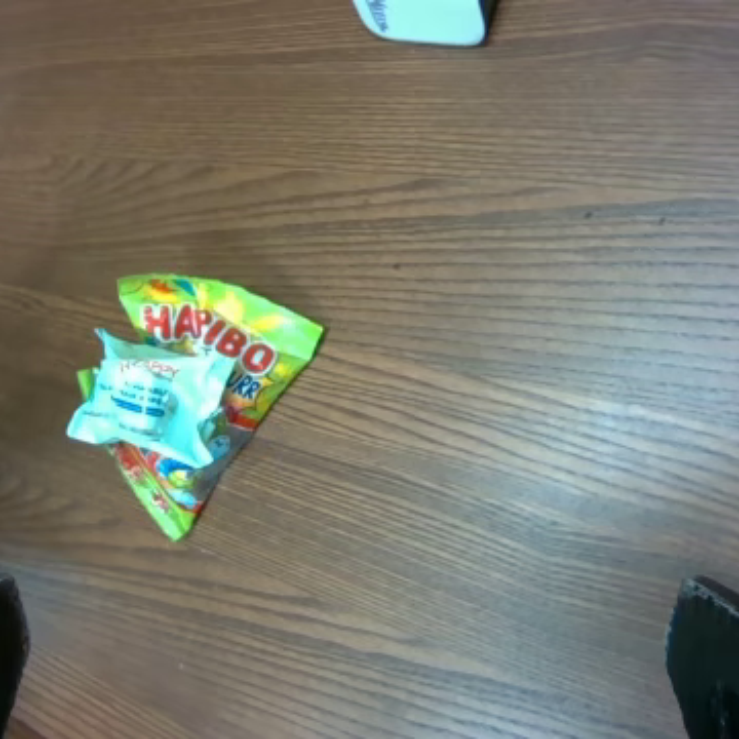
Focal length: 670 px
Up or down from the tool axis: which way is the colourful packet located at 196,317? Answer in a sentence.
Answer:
It's down in the gripper's frame.
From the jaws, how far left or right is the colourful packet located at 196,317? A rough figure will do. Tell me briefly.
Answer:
From here, 101 mm left.
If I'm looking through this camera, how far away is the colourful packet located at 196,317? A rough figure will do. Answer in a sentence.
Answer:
I'd say 448 mm.
